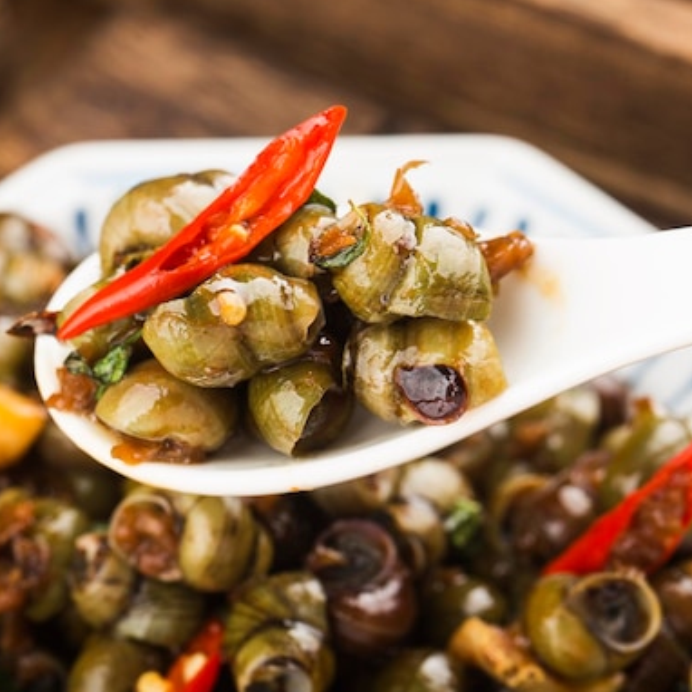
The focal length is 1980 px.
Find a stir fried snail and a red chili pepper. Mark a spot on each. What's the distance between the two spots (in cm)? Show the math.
Stir fried snail: at (234, 326), depth ≈ 21.9 cm
Red chili pepper: at (221, 225), depth ≈ 22.9 cm
Difference in the image plane ≈ 1.2 cm
Depth difference = 22.9 - 21.9 = 1.0 cm
Distance = √(difference in the image plane² + depth difference²) = √(1.2² + 1.0²) = 1.6 cm
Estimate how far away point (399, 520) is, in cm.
26.6
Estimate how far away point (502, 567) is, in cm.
27.7
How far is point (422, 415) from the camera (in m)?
0.224
